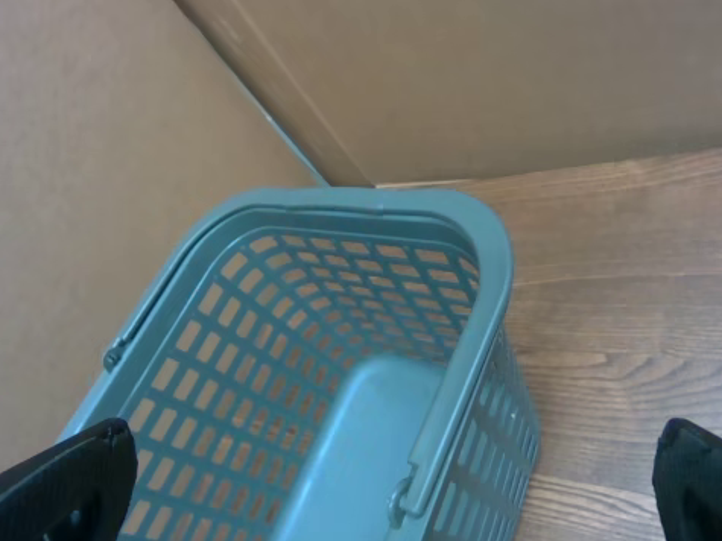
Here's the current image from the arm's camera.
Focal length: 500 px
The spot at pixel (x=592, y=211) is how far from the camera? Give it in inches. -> The z-distance from the camera to the spot at pixel (x=592, y=211) is 22.2in.
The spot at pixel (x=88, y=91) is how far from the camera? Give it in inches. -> The z-distance from the camera to the spot at pixel (x=88, y=91) is 22.7in.
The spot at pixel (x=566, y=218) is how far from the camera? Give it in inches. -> The z-distance from the camera to the spot at pixel (x=566, y=218) is 22.8in.
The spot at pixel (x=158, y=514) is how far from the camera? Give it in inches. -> The z-distance from the camera to the spot at pixel (x=158, y=514) is 16.8in.
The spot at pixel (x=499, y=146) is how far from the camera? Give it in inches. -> The z-distance from the camera to the spot at pixel (x=499, y=146) is 26.1in.
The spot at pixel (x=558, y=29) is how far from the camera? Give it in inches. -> The z-distance from the camera to the spot at pixel (x=558, y=29) is 19.6in.
